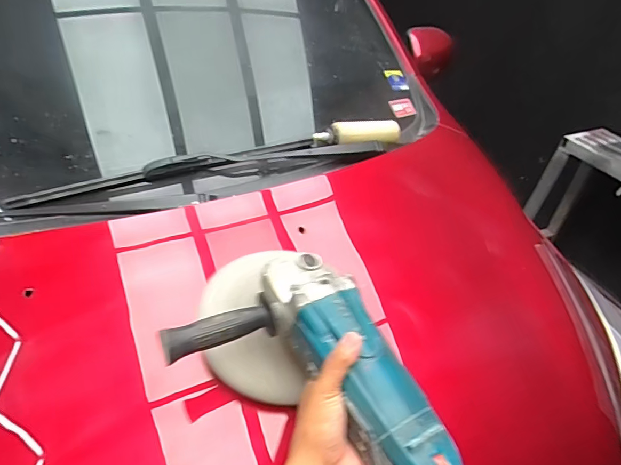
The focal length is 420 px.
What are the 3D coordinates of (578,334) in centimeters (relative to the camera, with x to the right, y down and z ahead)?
(45.8, 17.5, 71.1)

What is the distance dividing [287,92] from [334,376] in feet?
6.099

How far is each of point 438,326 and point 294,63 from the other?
1.718 metres

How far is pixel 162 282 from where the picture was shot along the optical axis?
6.535 ft

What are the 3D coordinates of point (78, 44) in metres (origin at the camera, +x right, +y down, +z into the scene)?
(-1.066, -0.863, 1.911)

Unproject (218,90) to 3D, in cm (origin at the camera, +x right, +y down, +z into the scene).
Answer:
(-45.8, -70.8, 207.4)

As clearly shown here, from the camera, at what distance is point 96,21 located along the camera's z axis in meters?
1.923

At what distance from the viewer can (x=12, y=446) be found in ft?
5.084

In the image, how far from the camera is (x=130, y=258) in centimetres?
204.5

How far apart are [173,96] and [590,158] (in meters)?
1.869

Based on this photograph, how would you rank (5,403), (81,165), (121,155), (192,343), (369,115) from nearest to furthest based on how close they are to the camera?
(192,343), (81,165), (369,115), (5,403), (121,155)

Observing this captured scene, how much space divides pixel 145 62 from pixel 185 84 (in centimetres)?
20.0

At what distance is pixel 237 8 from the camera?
85.13 inches

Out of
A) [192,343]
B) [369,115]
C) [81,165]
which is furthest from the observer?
[369,115]

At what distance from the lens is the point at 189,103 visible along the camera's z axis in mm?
2005

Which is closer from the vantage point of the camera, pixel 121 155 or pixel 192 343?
pixel 192 343

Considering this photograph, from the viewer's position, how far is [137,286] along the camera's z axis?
6.411 feet

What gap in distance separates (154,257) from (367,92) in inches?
56.87

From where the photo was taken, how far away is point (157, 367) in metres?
1.940

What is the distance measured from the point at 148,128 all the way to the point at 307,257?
5.430 ft

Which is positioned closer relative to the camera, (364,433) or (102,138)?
(364,433)

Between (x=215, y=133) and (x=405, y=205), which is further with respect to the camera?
(x=215, y=133)

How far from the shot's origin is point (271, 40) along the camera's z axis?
7.161ft
